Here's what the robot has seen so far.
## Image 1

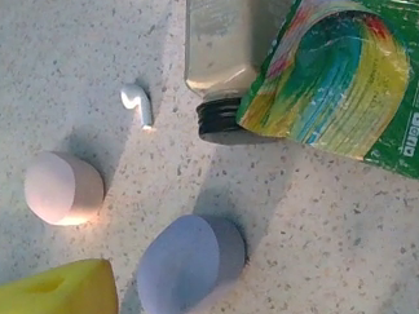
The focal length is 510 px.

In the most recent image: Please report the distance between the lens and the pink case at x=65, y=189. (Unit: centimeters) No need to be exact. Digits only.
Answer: 31
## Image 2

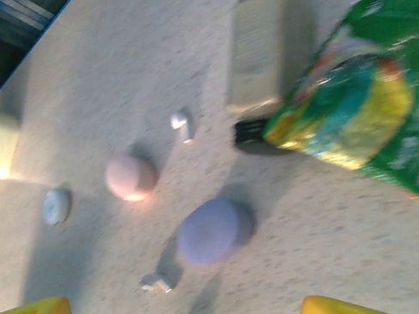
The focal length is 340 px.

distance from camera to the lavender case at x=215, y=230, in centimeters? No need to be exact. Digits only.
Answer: 24
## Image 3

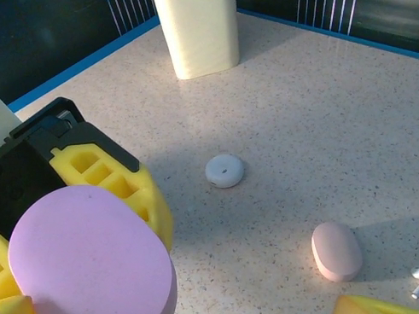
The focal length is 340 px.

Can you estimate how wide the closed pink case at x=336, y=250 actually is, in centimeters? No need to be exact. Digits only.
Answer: 4
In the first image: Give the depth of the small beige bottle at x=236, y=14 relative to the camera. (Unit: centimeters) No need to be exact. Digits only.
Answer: 23
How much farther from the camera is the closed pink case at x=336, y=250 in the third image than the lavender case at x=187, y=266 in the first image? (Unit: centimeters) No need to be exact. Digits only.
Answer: 9
